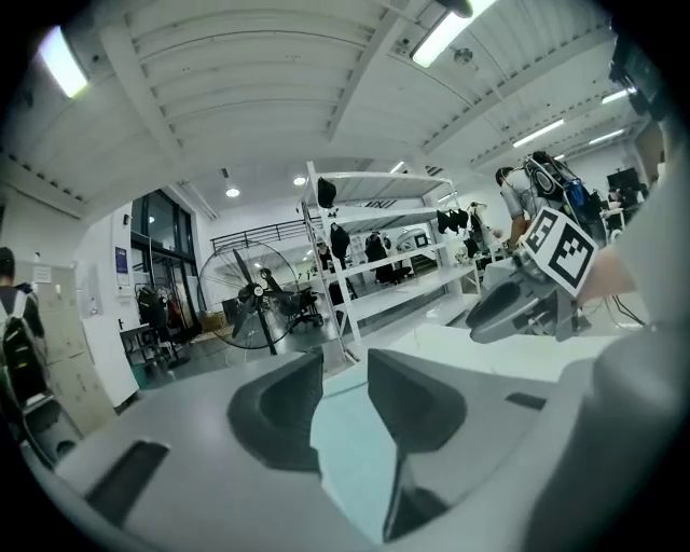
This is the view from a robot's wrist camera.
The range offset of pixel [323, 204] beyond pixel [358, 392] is 0.87 metres.
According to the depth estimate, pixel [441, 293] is 2.57 metres from the camera.
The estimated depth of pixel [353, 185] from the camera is 1.55 metres.
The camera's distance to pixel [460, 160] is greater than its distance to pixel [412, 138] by 0.81 metres.
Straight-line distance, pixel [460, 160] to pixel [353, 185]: 3.66 metres.
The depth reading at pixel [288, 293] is 1.28 metres.
